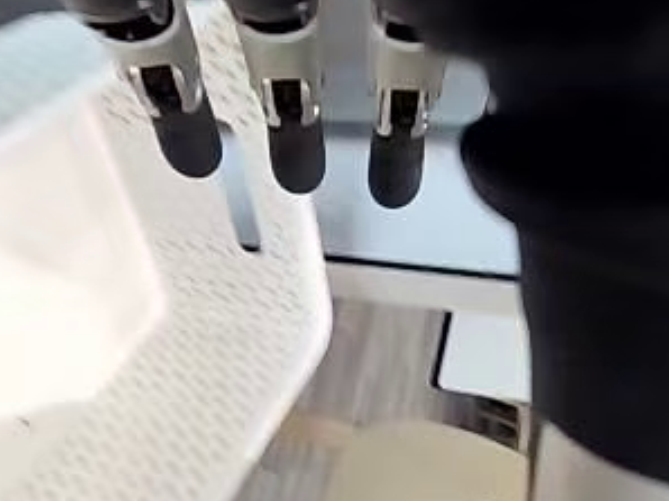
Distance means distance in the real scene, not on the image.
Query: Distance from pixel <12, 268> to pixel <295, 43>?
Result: ~32.3 centimeters
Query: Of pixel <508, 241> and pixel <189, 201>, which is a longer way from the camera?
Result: pixel <508, 241>
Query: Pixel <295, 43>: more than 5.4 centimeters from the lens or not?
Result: yep
